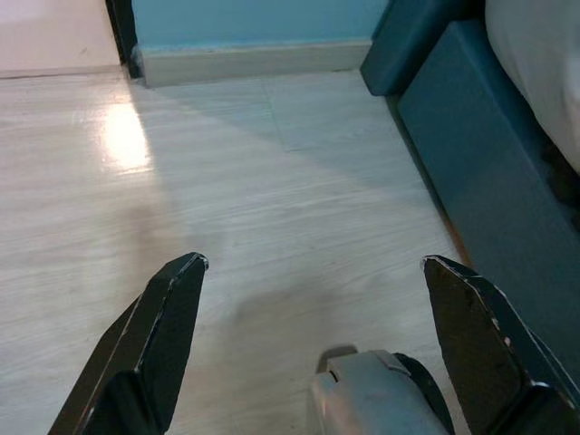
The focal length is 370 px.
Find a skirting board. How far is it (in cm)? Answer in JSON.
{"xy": [174, 67], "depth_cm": 66.0}
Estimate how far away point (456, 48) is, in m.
0.59
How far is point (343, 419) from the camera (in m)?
0.23
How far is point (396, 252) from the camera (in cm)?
65.5
